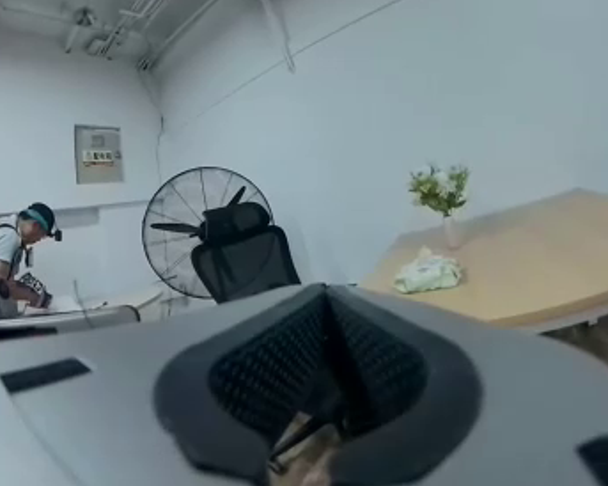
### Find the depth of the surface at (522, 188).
108.9 cm

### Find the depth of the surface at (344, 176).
160.4 cm

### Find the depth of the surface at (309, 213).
181.4 cm

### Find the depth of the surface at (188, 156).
239.8 cm

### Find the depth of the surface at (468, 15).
92.5 cm

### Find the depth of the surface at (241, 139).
198.7 cm

